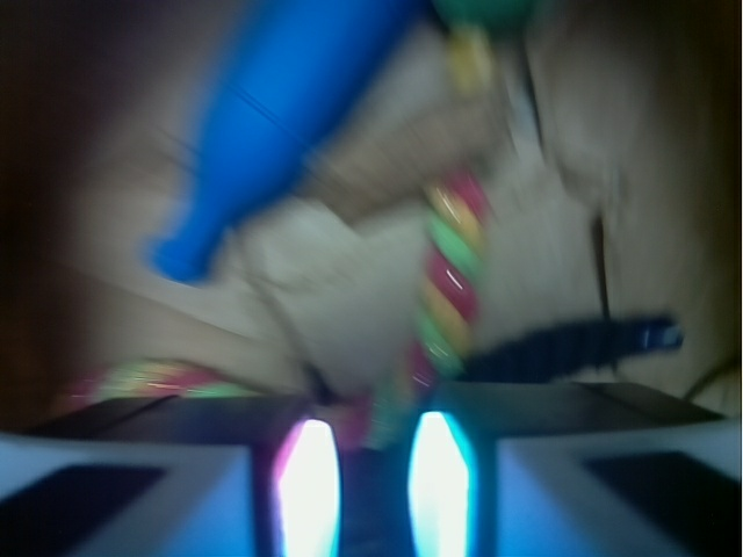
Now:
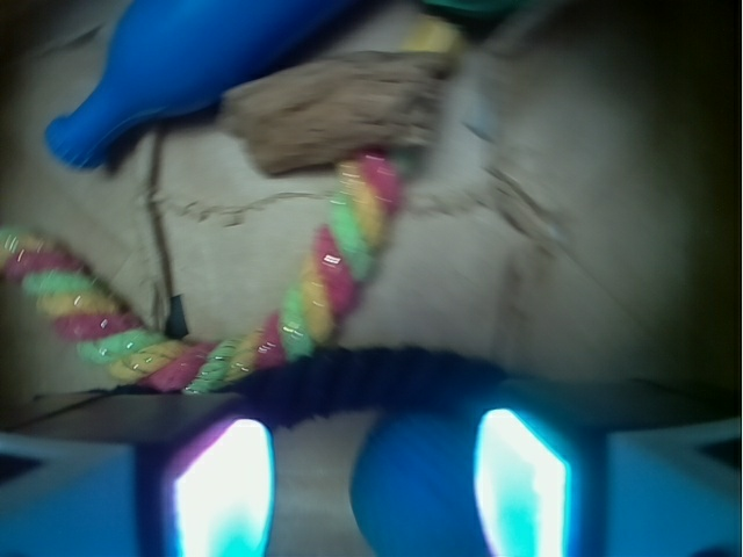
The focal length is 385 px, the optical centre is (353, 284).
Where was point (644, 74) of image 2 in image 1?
[638, 37]
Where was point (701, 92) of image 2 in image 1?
[685, 36]
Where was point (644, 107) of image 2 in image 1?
[648, 64]
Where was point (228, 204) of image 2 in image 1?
[331, 267]
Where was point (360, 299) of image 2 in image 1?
[476, 306]
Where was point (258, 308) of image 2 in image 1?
[388, 347]
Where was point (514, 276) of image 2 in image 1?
[599, 238]
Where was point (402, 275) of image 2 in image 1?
[505, 272]
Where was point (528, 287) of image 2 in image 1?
[613, 242]
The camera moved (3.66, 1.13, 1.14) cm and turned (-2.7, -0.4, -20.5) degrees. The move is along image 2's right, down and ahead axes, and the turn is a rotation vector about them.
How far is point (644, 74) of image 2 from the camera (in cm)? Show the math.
Same point in image 1: (638, 37)
Lens distortion: too large to triangulate
Depth ~ 10.1 cm
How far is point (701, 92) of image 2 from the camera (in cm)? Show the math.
Same point in image 1: (685, 36)
Lens distortion: too large to triangulate
Depth ~ 9.8 cm
